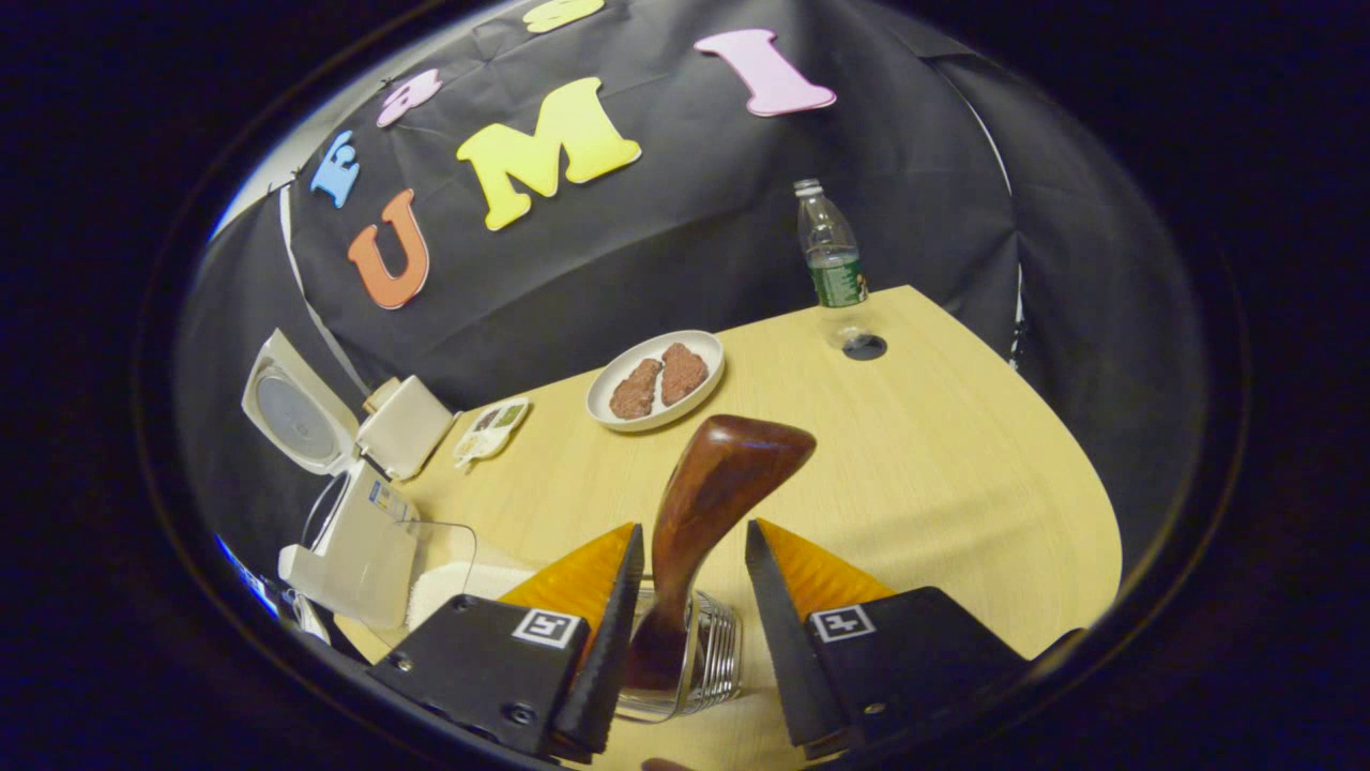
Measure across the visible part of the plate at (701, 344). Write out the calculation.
Real size ≈ 20.4 cm
Opposite edges: (587, 409), (722, 355)
Size in pixels = √((722 - 587)² + (409 - 355)²) = 145 px
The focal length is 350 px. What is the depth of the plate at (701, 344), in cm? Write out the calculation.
Distance from the camera = focal length × real size / size in pixels = 350 × 20.4 / 145 = 49.2 cm
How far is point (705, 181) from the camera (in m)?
0.487
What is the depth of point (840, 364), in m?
0.359
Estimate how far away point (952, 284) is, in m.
0.521
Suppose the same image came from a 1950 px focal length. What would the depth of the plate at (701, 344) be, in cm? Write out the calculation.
Distance from the camera = focal length × real size / size in pixels = 1950 × 20.4 / 145 = 274.3 cm
